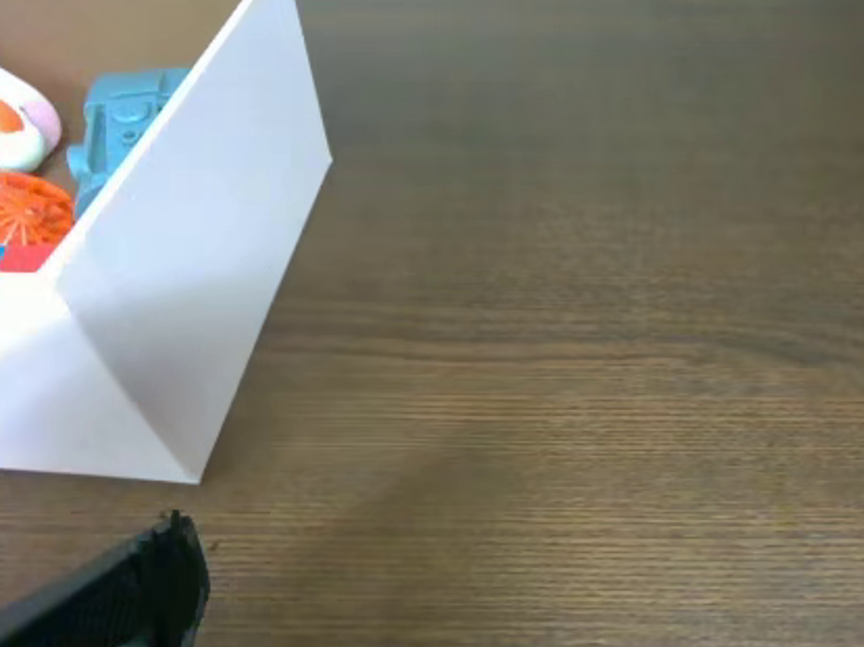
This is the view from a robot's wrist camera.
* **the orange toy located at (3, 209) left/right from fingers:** 196 millimetres to the left.
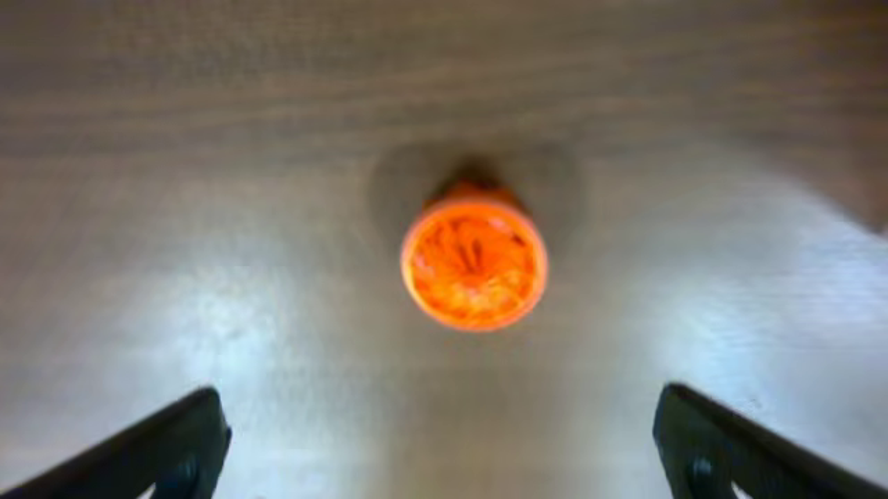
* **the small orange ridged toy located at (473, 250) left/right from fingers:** 10 millimetres to the right.
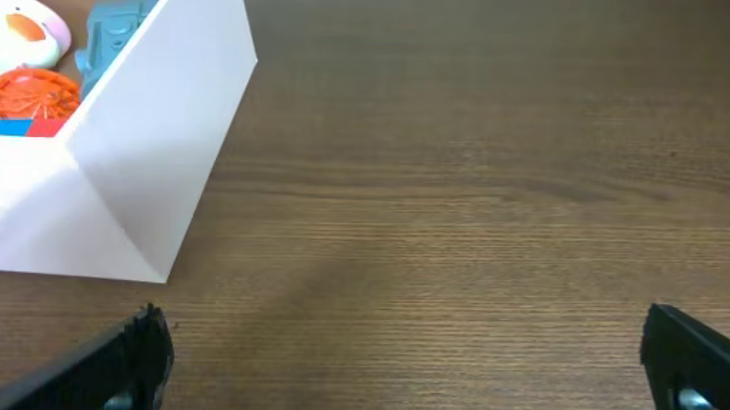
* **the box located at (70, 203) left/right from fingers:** 123 millimetres to the left.
